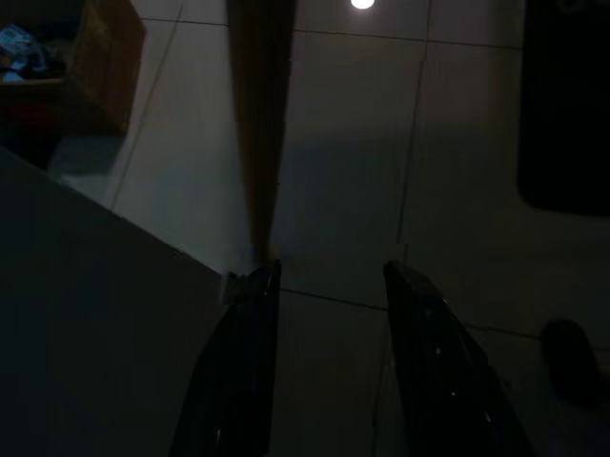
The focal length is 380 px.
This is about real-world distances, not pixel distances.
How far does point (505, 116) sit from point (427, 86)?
6.94 inches

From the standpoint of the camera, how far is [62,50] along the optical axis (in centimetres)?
91.1

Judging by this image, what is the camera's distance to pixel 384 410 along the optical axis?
66.2 cm

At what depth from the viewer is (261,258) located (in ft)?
2.510

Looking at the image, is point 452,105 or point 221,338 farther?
point 452,105

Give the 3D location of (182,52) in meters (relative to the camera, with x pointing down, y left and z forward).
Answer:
(-0.431, 0.300, 0.920)

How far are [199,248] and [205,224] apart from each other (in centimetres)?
5.2

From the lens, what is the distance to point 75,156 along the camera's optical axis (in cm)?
88.0

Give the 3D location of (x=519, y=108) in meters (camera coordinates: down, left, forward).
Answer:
(-0.256, -0.454, 0.796)

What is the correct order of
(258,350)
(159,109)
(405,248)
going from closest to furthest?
(258,350) → (405,248) → (159,109)

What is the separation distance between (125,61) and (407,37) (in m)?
0.648

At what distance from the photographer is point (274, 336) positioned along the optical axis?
0.089 metres

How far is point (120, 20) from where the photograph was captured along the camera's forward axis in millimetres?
832

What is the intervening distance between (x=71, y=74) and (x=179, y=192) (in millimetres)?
298

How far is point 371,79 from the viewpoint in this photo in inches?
33.37

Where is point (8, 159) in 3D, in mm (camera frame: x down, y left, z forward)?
(-42, 182, 229)

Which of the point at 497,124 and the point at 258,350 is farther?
the point at 497,124

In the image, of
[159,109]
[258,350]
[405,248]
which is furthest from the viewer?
[159,109]

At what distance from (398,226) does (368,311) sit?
0.180 metres

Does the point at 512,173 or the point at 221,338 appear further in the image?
the point at 512,173

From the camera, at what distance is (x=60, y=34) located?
36.91 inches

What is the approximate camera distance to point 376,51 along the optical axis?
863mm
